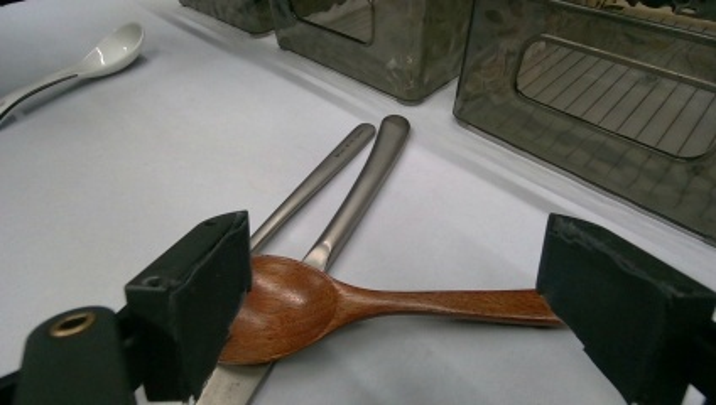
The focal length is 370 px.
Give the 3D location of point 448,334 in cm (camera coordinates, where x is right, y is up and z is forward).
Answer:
(3.4, -5.0, 13.7)

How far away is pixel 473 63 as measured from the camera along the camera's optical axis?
0.631 ft

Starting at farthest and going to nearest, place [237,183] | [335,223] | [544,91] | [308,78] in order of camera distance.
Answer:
[308,78] > [544,91] > [237,183] > [335,223]

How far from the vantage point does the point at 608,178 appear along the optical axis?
17.3 centimetres

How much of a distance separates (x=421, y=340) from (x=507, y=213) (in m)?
0.076

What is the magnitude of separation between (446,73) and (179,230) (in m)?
0.190

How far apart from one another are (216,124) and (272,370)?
0.547 ft

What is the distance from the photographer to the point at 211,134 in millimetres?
232

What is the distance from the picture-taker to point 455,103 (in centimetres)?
21.9

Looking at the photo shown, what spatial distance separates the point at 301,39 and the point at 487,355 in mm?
249

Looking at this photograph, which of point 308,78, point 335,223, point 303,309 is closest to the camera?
point 303,309

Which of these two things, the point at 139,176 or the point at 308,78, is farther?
the point at 308,78

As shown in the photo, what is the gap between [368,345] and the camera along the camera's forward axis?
13.6 cm

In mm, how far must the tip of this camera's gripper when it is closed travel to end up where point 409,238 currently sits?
57

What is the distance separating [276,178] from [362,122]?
0.067 m

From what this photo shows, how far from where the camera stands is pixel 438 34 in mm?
217

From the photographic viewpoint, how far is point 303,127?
0.756 feet

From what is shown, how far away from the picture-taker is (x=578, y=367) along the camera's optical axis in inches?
4.93

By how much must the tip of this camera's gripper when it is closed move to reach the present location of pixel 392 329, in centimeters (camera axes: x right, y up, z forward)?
(0.4, -4.2, 2.7)

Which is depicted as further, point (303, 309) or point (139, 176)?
point (139, 176)

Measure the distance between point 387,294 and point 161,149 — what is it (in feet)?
0.565

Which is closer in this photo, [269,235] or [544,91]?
[269,235]

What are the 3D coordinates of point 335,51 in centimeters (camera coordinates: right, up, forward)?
(-1.6, 10.7, 26.0)

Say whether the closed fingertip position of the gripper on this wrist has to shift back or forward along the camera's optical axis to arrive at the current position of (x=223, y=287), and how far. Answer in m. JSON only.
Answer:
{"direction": "back", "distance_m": 0.033}

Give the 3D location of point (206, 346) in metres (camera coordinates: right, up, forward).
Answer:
(-0.030, -0.029, 0.072)

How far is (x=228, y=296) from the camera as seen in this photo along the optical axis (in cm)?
8.2

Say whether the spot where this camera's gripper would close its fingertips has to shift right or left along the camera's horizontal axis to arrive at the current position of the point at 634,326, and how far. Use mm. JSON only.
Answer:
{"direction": "right", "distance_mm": 37}
